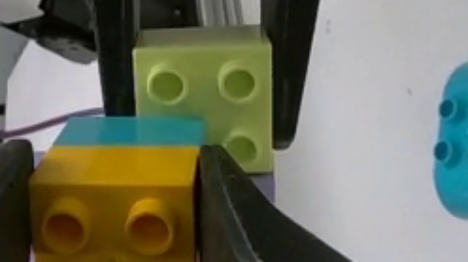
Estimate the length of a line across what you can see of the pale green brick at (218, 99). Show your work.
True span ≈ 3.0 cm
Opposite edges: (137, 101), (271, 99)
Apparent span = √((271 - 137)² + (101 - 99)²) = 134 px
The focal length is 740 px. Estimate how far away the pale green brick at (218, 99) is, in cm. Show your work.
Depth = focal length × true span / apparent span = 740 × 3.0 / 134 = 16.6 cm
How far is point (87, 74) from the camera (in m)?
0.864
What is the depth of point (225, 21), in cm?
58.6
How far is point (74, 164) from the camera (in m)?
0.142
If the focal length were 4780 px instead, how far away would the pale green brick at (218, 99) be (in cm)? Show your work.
Depth = focal length × true span / apparent span = 4780 × 3.0 / 134 = 107.0 cm
